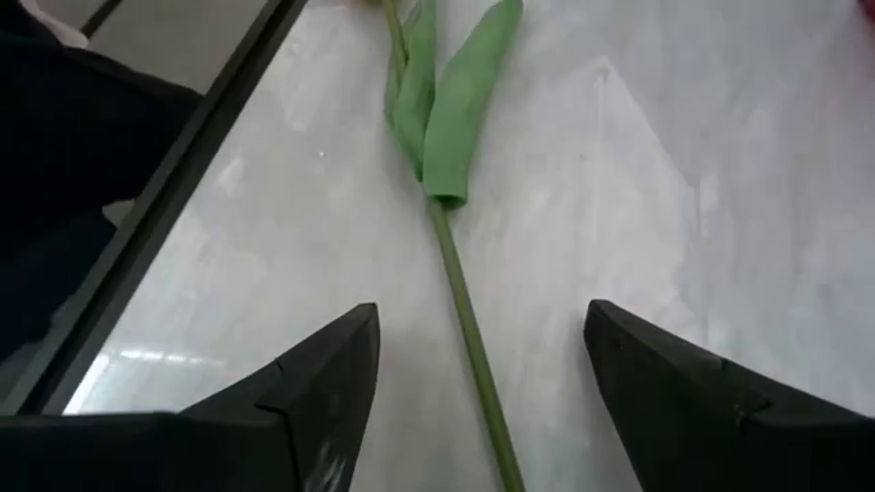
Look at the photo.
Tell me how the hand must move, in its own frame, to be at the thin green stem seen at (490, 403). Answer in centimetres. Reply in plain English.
Your fingertips get to the thin green stem seen at (490, 403) if you move the hand 0.1 centimetres right, 1.8 centimetres down and 0.8 centimetres back.
